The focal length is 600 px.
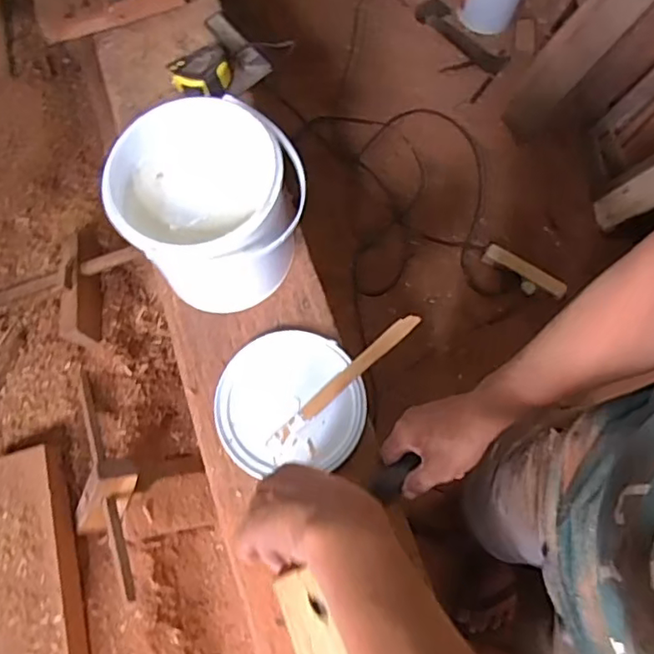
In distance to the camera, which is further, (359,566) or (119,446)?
(119,446)

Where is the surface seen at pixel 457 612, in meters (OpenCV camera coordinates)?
(0.262, 0.576, 1.230)

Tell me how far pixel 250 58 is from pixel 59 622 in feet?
2.61

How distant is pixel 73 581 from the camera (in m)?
0.76

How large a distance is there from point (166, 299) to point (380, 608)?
523mm

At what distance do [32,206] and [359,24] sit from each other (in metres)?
1.28

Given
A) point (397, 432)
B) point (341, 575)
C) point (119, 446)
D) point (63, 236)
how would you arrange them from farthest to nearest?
point (63, 236) → point (119, 446) → point (397, 432) → point (341, 575)

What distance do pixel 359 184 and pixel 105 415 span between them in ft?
3.25

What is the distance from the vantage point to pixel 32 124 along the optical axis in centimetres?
102.7

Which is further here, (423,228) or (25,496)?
(423,228)

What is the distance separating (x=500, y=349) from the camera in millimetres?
1460

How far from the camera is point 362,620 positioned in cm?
35.4

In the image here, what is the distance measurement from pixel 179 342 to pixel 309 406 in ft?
0.61

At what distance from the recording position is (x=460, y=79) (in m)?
1.78

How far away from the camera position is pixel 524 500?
674 mm

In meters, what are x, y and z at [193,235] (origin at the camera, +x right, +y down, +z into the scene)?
(-0.141, -0.097, 0.622)

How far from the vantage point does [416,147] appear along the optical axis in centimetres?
165.4

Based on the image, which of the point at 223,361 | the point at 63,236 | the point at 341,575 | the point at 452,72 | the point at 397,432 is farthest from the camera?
the point at 452,72

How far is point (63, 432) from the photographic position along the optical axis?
833 millimetres

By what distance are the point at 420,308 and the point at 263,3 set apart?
1.10m

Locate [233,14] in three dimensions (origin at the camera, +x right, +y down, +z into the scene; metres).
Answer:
(-0.287, -0.953, 1.793)

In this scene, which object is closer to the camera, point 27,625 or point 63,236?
point 27,625

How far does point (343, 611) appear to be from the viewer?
0.36 m
